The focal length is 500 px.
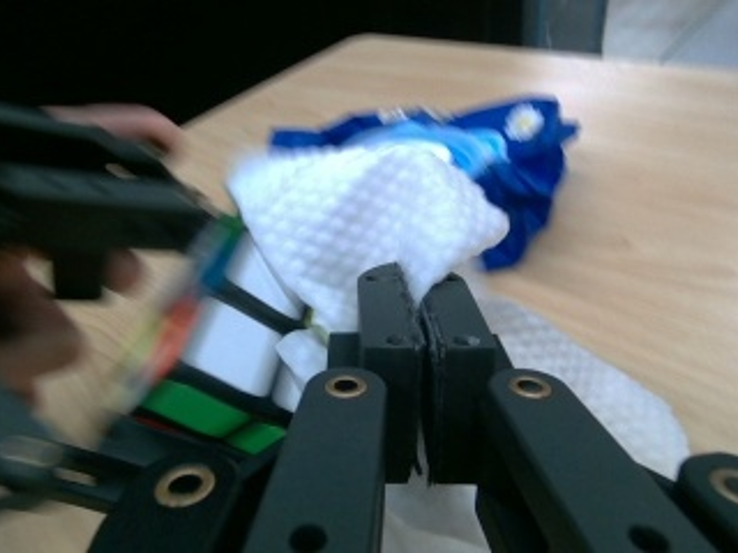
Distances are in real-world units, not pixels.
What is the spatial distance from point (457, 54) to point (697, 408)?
43.8cm

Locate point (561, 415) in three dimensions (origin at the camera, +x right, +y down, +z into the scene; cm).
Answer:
(2.4, 1.8, 6.3)

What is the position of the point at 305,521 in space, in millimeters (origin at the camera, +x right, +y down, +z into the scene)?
(-6, 23, 48)

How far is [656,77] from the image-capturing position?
0.41 metres

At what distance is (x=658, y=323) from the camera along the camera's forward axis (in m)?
0.23

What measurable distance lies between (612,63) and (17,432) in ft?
1.65

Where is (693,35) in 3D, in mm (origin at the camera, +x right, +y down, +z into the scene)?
(1274, -950, 1965)

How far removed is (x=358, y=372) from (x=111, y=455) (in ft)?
0.19

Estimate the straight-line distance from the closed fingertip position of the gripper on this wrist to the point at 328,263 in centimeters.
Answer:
2.0

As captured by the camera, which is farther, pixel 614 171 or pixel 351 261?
pixel 614 171

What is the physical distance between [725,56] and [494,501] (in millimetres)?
2282

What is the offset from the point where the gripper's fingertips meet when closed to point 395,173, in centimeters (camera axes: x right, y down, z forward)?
(-0.2, -3.1, 0.8)

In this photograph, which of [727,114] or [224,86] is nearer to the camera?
[727,114]

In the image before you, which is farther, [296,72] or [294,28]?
[294,28]

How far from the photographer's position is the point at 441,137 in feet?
1.04

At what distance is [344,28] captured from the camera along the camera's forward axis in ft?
4.51

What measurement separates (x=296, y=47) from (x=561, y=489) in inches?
52.71

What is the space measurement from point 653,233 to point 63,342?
0.926 feet

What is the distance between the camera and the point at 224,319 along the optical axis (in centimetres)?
12.0

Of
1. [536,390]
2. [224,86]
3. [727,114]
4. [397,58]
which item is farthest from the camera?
[224,86]

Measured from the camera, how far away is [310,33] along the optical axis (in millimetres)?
1268

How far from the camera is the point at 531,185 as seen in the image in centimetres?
24.5

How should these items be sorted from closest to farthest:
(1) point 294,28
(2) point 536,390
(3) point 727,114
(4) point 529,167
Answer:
(2) point 536,390
(4) point 529,167
(3) point 727,114
(1) point 294,28

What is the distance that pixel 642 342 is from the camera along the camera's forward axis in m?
0.22

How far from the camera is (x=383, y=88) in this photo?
1.603 ft

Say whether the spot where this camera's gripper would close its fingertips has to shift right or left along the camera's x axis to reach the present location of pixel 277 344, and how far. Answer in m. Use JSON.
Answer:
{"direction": "left", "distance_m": 0.030}

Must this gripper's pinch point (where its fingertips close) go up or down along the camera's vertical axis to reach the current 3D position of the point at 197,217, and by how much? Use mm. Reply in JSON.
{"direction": "up", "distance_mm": 24}
